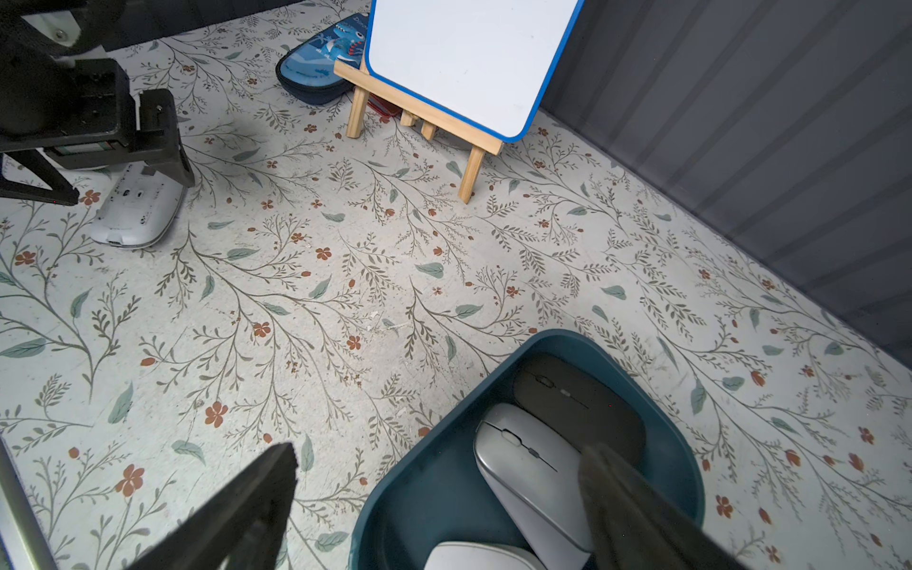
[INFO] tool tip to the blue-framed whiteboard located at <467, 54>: 0.362 meters
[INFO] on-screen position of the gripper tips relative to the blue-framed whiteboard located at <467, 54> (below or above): below
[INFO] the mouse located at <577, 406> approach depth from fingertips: 0.132 meters
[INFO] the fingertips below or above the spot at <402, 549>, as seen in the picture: above
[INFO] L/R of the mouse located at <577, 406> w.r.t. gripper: right
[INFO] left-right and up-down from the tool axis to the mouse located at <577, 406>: right by 0.111 meters / down by 0.119 meters
